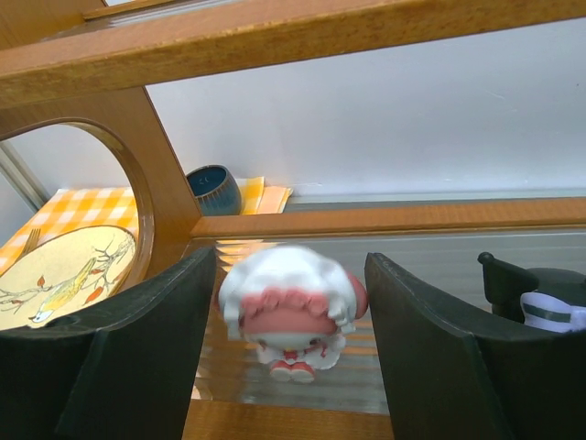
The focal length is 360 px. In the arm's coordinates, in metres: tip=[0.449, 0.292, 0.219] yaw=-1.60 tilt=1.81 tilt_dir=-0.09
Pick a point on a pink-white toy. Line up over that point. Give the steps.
Pink-white toy: pixel (287, 298)
Going straight down, the gripper lands at: (287, 262)
Gap right in the image: about 0.002 m
Gap up in the image: about -0.025 m
Image right, in the arm's axes = (cos(yaw), sin(yaw)) = (cos(-1.60), sin(-1.60)) = (-0.029, -1.000)
Image up, in the arm's axes = (-sin(yaw), cos(yaw)) = (1.000, -0.029)
Move = gap right * image right + gap up * image up = 0.002 * (-0.029, -1.000) + (-0.025) * (1.000, -0.029) = (-0.025, -0.001) m
Target = tip + move = (0.449, 0.292) + (-0.025, -0.001) = (0.424, 0.291) m
Distance to move = sqrt((-0.025)^2 + (-0.001)^2) = 0.025 m
Lined up already (within 0.02 m)? 0.025 >= 0.02, so no
